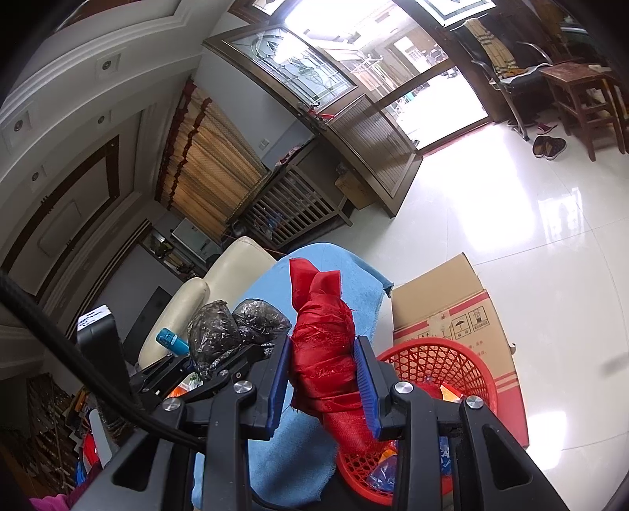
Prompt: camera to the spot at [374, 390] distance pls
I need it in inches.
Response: 3.1 in.

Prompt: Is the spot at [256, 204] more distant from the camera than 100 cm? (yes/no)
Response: Yes.

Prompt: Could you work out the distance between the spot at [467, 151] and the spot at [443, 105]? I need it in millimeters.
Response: 739 mm.

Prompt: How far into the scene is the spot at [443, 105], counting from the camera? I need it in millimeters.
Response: 1779 mm.

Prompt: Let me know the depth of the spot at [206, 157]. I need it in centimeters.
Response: 298.4 cm.

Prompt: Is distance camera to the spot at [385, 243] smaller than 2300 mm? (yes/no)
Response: Yes.

